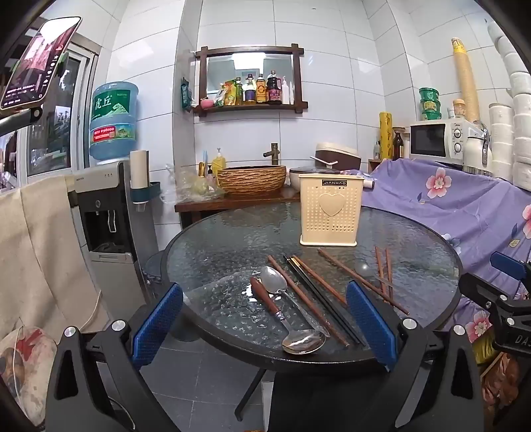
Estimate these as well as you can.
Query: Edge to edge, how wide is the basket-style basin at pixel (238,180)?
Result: About 13.7 centimetres.
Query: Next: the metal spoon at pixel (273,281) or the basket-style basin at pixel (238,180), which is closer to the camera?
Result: The metal spoon.
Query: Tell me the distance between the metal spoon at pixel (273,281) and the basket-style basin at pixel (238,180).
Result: About 75.6 centimetres.
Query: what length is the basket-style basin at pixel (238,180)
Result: About 35.6 centimetres.
